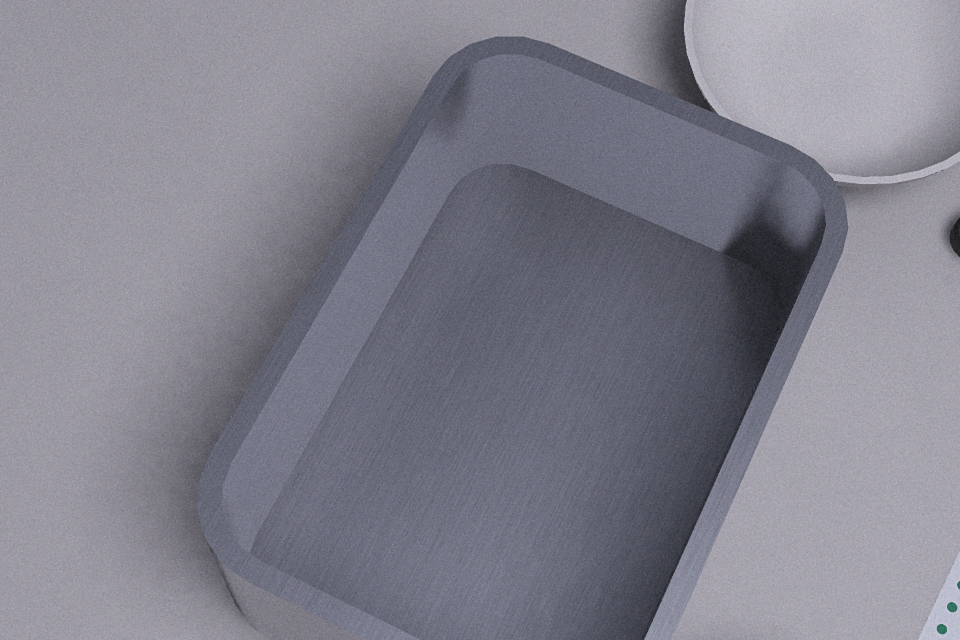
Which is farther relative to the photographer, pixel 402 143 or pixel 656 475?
pixel 656 475

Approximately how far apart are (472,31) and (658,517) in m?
0.213

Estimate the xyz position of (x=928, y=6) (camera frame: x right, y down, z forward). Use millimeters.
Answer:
(178, -125, 644)

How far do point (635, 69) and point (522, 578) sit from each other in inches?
8.40

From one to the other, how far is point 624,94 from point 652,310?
0.294 ft

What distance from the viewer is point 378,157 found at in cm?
62.4

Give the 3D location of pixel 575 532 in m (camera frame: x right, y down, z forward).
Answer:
(0.033, 0.074, 0.562)

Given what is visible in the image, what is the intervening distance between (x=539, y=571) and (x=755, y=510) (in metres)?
0.080

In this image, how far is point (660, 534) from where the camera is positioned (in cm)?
56.2

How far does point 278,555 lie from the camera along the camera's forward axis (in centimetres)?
55.6

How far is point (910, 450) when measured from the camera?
58.1 cm

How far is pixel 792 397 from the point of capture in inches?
23.15

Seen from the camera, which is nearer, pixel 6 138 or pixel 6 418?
pixel 6 418

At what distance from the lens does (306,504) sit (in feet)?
1.849

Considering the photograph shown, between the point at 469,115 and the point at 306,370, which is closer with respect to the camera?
the point at 306,370

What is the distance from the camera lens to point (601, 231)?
610 mm

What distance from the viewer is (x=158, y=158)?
622 millimetres
